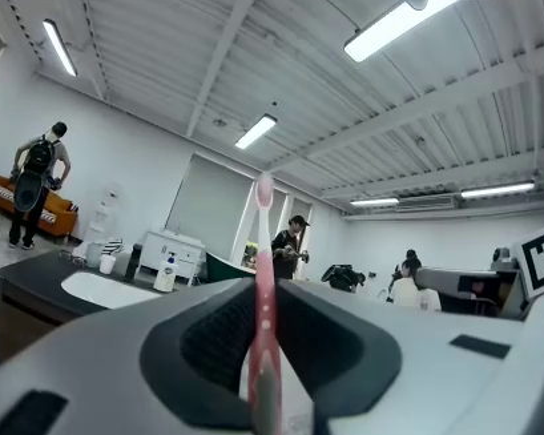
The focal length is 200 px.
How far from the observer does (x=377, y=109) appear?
76.14 inches

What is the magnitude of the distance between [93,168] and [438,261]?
22.962 feet

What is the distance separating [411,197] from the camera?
3663 mm

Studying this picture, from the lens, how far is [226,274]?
138.06 inches

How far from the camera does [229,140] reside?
144.33 inches

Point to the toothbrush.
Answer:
(262, 236)

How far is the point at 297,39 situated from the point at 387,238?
4820 mm

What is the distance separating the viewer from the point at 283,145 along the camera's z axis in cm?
318.8

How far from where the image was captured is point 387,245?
467.7cm

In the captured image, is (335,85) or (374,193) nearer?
(335,85)

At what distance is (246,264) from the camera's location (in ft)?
15.145

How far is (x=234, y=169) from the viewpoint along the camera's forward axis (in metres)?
4.326

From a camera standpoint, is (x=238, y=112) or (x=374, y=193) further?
(x=374, y=193)

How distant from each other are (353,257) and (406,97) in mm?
4572

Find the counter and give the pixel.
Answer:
[39,278]

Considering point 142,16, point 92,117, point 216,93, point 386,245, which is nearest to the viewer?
point 142,16

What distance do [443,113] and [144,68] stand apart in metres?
3.858

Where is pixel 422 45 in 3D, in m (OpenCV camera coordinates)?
(1.259, -1.328, 1.023)

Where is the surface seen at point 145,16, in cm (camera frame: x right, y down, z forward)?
(-129.8, -197.8, 116.7)
